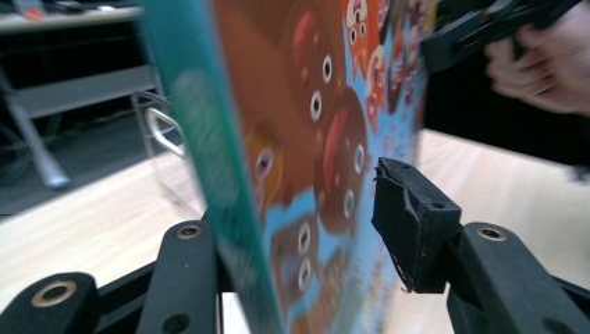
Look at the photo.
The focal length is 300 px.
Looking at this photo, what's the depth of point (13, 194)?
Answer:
Roughly 1412 millimetres from the viewpoint.
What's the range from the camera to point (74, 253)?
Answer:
319 millimetres from the camera.
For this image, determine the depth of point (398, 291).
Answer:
Roughly 280 millimetres.
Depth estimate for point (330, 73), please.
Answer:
Maybe 85 millimetres.
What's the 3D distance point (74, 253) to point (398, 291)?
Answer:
I get 335 millimetres.
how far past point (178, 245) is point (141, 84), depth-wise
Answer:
By about 1837 millimetres.
